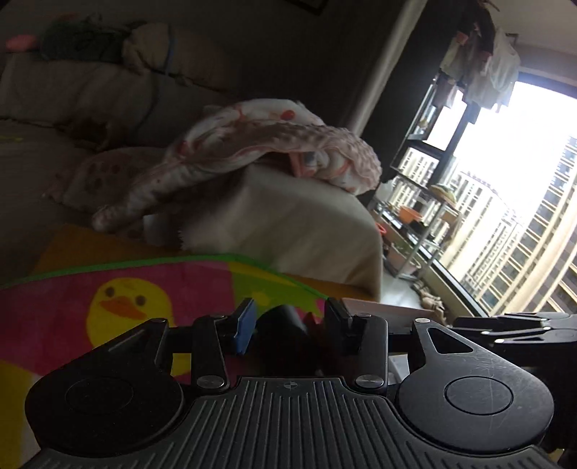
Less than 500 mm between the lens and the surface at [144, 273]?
yep
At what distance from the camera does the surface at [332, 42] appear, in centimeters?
Estimated at 82.1 cm.
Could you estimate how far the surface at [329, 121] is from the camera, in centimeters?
Somewhere near 72.2 cm.
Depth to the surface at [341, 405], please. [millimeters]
That's 52 mm.
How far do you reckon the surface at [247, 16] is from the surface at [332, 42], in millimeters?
Just about 360 mm.
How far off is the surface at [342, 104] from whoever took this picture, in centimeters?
67.8 cm from the camera.
